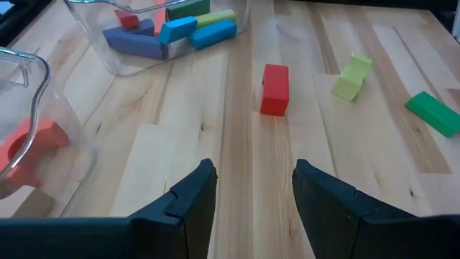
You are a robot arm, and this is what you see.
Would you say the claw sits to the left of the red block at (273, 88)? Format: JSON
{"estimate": true}
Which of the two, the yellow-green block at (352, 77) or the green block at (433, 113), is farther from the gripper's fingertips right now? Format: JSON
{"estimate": "green block"}
